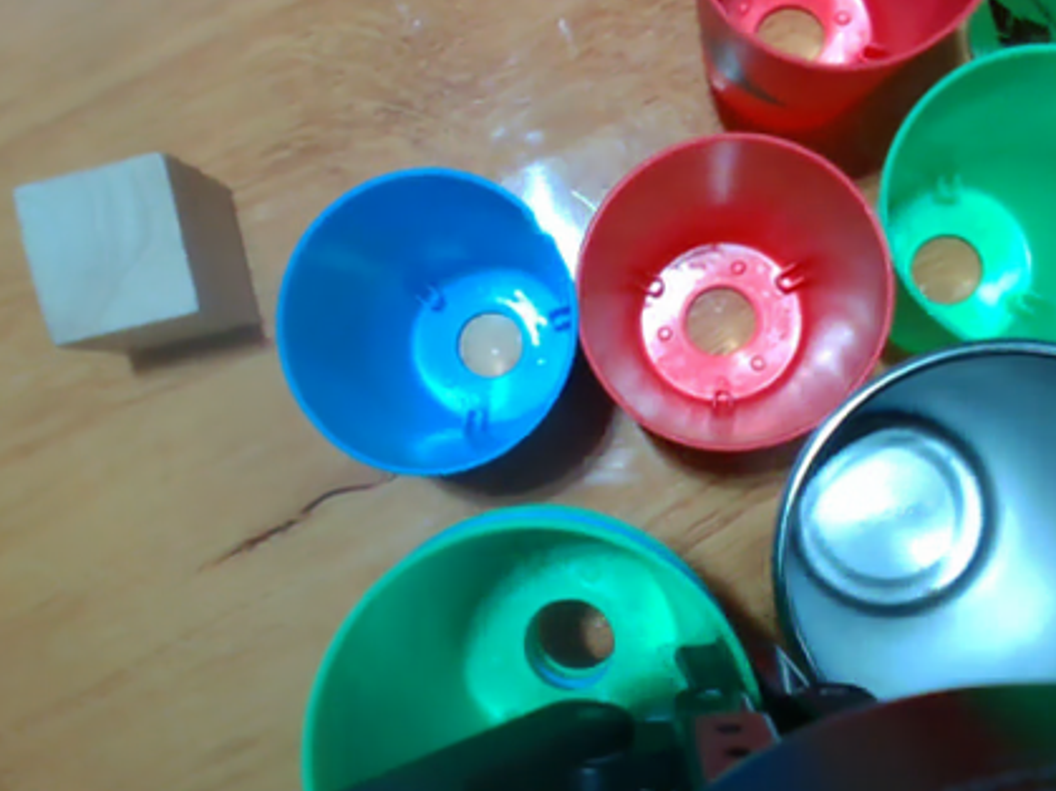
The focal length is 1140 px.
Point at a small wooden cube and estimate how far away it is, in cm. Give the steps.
Location: (129, 225)
Edges: (34, 277), (238, 230)
Size in the image = √((238 − 34)² + (277 − 230)²) = 209 px
True size ≈ 6.4 cm
Distance from the camera = focal length × true size / size in the image = 1140 × 6.4 / 209 = 34.9 cm
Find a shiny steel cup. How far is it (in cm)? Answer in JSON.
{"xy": [1014, 527], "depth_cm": 33.6}
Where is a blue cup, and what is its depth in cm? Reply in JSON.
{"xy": [427, 301], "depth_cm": 37.2}
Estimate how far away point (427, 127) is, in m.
0.376
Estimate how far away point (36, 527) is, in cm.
39.0
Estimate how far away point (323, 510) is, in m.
0.380
